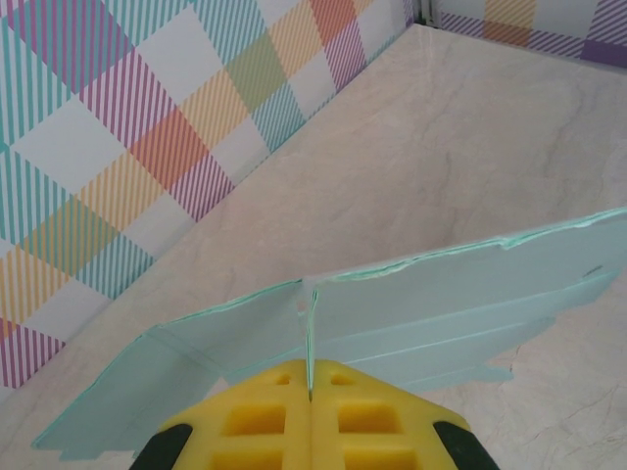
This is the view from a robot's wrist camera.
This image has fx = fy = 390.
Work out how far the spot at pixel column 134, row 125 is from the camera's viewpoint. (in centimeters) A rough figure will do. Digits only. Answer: 49
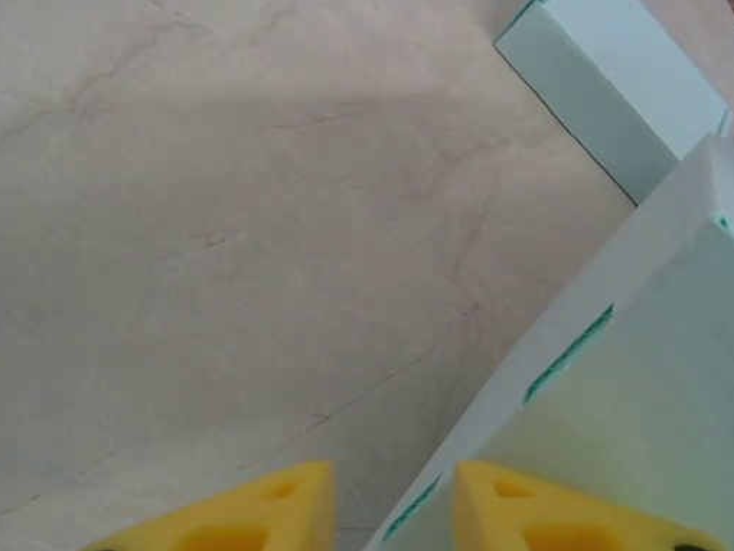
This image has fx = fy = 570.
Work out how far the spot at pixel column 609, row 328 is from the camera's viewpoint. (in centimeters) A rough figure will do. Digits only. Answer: 8
